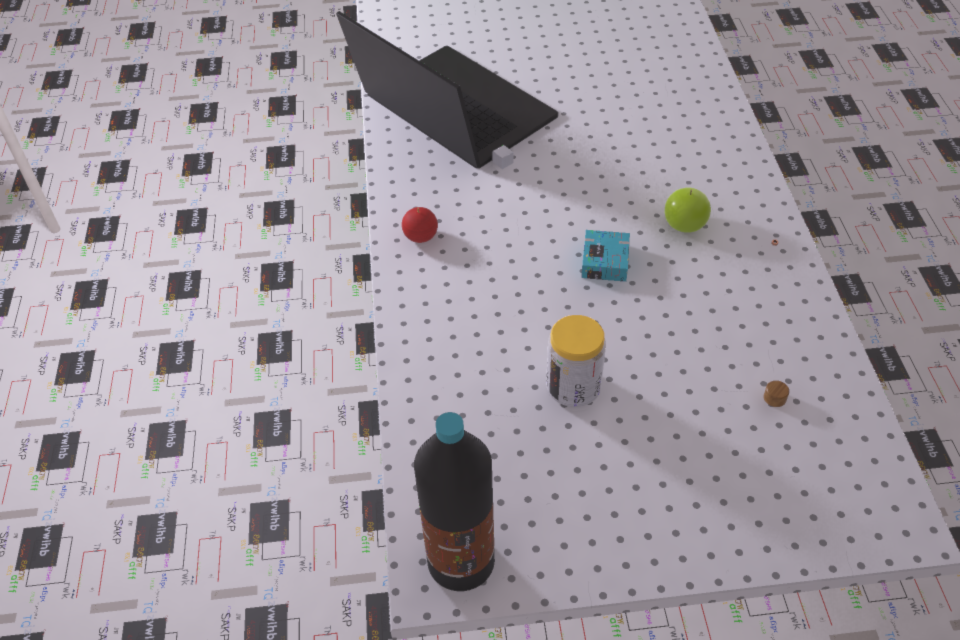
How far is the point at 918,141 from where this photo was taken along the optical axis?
293.1 centimetres

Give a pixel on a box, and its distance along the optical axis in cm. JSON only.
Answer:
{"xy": [605, 255], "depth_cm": 159.1}

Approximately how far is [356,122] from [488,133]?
1319 mm

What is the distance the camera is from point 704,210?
1.62 m

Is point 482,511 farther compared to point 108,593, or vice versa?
point 108,593

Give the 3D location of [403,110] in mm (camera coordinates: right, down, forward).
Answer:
(-143, -391, 1844)

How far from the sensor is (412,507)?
1.33 meters

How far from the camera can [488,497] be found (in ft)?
3.69

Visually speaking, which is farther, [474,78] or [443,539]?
[474,78]

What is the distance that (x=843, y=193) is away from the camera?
2.79 metres

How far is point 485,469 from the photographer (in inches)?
42.93

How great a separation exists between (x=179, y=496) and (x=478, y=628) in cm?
117.0

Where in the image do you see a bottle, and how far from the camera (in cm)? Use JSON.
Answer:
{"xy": [456, 505], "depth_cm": 109.1}

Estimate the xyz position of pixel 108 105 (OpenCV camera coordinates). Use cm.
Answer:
(-118.3, -68.3, 314.2)

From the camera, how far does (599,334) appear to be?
1.37 m

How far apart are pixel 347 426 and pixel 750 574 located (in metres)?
1.25

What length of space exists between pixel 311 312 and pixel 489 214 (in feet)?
3.20

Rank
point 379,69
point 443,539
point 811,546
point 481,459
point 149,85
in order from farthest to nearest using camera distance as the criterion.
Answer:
1. point 149,85
2. point 379,69
3. point 811,546
4. point 443,539
5. point 481,459

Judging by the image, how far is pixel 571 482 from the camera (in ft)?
4.44
